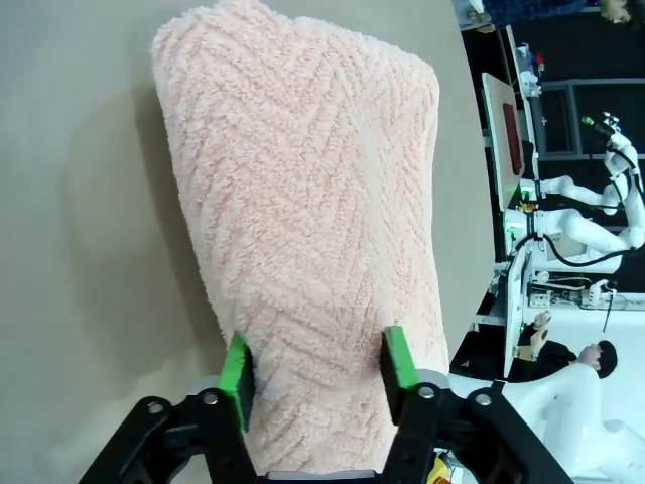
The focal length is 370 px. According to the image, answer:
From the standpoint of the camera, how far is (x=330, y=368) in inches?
5.61

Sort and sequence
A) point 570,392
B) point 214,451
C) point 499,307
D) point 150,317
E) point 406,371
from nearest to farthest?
point 214,451, point 406,371, point 150,317, point 570,392, point 499,307

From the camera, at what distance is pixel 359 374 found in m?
0.147

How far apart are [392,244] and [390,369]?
6.8 centimetres

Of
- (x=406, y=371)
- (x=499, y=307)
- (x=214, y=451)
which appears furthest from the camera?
(x=499, y=307)

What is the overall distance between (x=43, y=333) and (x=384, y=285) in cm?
14.5

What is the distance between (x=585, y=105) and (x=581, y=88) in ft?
0.615

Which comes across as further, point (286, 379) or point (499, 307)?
point (499, 307)

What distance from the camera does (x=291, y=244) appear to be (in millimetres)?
135

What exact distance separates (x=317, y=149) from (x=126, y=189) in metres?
0.080

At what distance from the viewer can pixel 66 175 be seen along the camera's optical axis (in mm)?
113

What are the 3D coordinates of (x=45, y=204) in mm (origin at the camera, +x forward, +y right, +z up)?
(107, -101, 16)

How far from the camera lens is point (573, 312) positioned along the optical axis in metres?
3.469

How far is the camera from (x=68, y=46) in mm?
106

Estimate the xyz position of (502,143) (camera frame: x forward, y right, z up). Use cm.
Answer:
(144.1, 80.1, 46.1)

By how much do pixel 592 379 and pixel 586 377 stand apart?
0.016 meters

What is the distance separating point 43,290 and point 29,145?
0.054 meters

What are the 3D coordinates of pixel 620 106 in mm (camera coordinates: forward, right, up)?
(2640, 3075, 1456)

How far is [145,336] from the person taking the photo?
0.463 feet

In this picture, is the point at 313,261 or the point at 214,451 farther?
the point at 313,261

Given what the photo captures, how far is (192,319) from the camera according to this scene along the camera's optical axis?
0.529 feet

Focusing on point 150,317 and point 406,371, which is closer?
point 406,371

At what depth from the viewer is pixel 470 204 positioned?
1.806 ft
